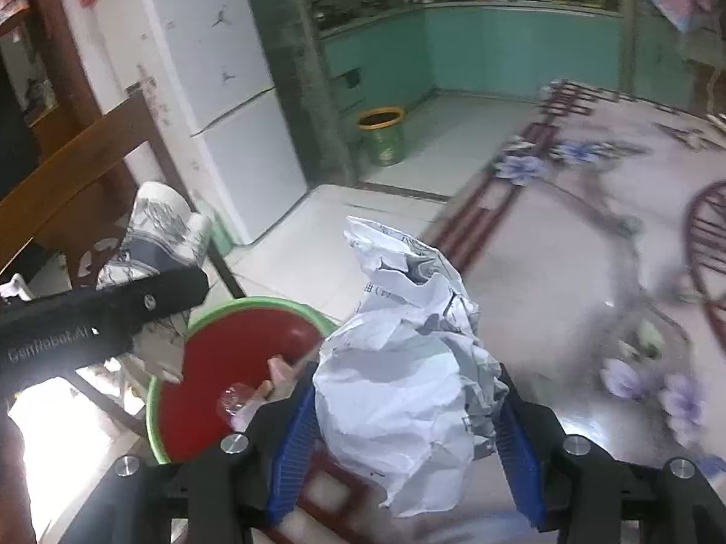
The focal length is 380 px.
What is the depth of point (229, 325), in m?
0.437
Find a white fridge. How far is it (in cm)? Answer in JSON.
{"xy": [207, 100], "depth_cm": 123.1}
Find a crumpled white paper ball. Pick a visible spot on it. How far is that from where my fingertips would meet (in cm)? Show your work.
Where the fingertips would meet: pixel (407, 384), depth ≈ 12.9 cm
Crumpled white paper ball: pixel (410, 375), depth ≈ 9.2 cm
Forward = object depth - fingertip depth = 9.2 - 12.9 = -3.7 cm
Right of the fingertips ≈ 0.0 cm
Down from the fingertips ≈ -1.3 cm
Total distance = √(forward² + right² + down²) = √((-3.7)² + 0.0² + (-1.3)²) = 3.9 cm
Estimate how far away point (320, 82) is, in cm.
151.7
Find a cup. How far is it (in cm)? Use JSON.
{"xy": [157, 234], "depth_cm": 14.4}
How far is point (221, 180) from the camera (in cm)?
142.9
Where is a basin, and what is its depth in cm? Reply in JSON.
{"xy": [243, 356], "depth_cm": 46.1}
